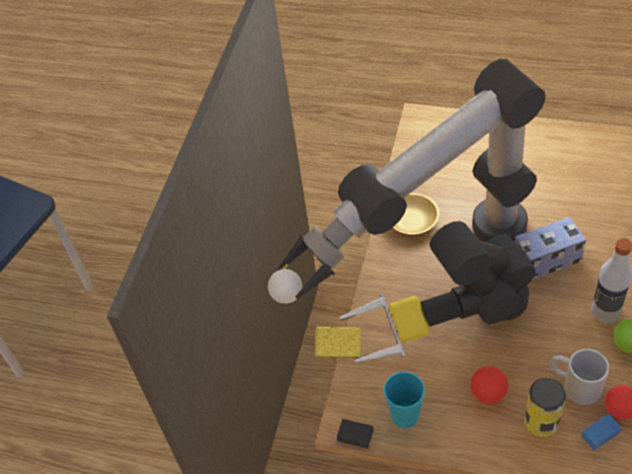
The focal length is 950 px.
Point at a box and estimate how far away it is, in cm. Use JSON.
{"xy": [552, 246], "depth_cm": 200.9}
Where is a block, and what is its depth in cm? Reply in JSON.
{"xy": [600, 432], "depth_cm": 180.3}
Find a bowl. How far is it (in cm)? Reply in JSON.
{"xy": [418, 215], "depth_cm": 218.9}
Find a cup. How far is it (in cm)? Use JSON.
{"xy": [404, 395], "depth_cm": 187.7}
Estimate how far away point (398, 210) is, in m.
1.810
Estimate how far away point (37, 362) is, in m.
3.140
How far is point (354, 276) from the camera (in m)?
3.238
